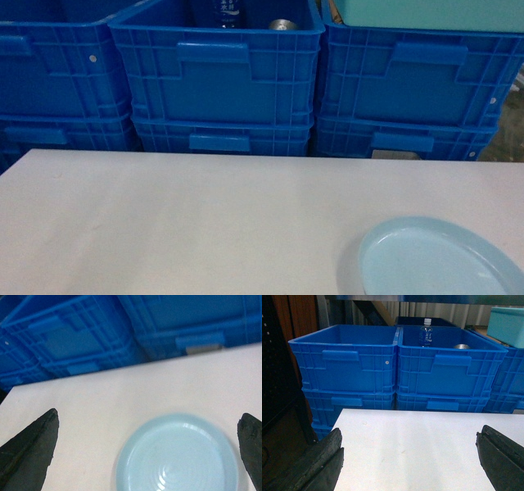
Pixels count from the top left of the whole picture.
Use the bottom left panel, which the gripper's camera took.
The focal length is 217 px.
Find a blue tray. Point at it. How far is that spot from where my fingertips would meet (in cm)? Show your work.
Where the fingertips would meet: pixel (147, 416), depth ≈ 10.1 cm
Blue tray: pixel (178, 457), depth ≈ 35.0 cm
Forward = object depth - fingertip depth = 35.0 - 10.1 = 24.9 cm
Right of the fingertips ≈ 7.3 cm
Down from the fingertips ≈ 12.3 cm
Straight-line distance = √(forward² + right² + down²) = √(24.9² + 7.3² + 12.3²) = 28.7 cm
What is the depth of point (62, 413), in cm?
55.4
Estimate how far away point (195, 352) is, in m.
0.53
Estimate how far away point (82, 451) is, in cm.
44.4
